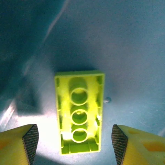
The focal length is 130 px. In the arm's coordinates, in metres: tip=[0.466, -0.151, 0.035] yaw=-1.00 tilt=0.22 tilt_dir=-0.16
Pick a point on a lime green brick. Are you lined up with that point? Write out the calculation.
Lime green brick: at (79, 111)
Going straight down, the gripper lands at: (74, 127)
Gap right in the image ≈ 0.005 m
Gap up in the image ≈ 0.011 m
Image right, in the arm's axes = (cos(yaw), sin(yaw)) = (cos(-1.00), sin(-1.00)) = (0.540, -0.841)
Image up, in the arm's axes = (-sin(yaw), cos(yaw)) = (0.841, 0.540)
Move = gap right * image right + gap up * image up = 0.005 * (0.540, -0.841) + 0.011 * (0.841, 0.540) = (0.012, 0.002) m
New position = tip + move = (0.466, -0.151) + (0.012, 0.002) = (0.478, -0.149) m
Length of the move = sqrt(0.012^2 + 0.002^2) = 0.012 m
Lined up (within 0.02 m)? 0.012 < 0.02, so yes
